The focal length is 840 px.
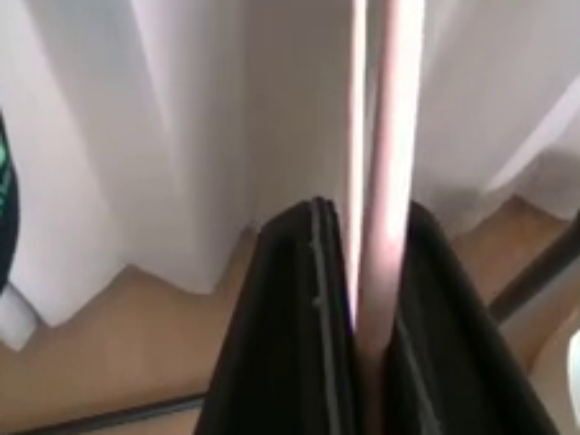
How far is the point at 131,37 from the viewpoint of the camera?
583mm

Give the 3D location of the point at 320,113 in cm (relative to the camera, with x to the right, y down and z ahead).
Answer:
(2.9, -10.1, 82.1)

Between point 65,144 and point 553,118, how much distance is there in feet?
1.714

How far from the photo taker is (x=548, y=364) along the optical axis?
105.0 centimetres

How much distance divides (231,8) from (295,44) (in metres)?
0.081

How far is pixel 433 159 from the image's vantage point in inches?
39.72

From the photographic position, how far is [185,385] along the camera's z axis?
1134 mm

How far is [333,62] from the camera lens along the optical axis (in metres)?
0.738

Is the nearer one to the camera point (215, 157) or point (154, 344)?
point (215, 157)

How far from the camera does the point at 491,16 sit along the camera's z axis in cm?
74.5

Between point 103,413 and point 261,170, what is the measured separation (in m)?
0.419

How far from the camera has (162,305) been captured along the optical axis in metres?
1.184

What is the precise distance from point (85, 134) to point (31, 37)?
166 mm

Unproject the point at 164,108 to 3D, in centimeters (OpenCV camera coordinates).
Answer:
(-10.3, -8.8, 68.2)

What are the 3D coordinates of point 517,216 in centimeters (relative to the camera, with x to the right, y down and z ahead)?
(34.9, -0.2, 128.2)

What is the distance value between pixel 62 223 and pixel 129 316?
0.292m

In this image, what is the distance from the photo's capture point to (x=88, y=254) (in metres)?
1.019

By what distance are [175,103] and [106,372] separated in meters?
0.567

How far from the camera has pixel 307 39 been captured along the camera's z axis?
707 millimetres
